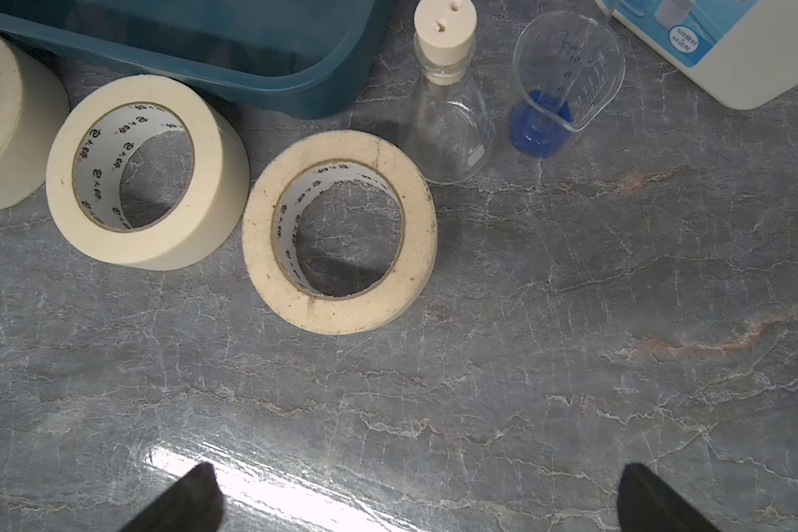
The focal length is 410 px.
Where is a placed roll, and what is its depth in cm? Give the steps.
Position in the image: (331, 157)
Opposite edges: (339, 131), (339, 333)
Apparent size = 333 - 131 = 202 px
Real size ~ 11.5 cm
Depth = focal length * real size / apparent size = 410 * 11.5 / 202 = 23.3 cm
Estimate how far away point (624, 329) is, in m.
0.259
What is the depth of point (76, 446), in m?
0.268
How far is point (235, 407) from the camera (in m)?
0.266
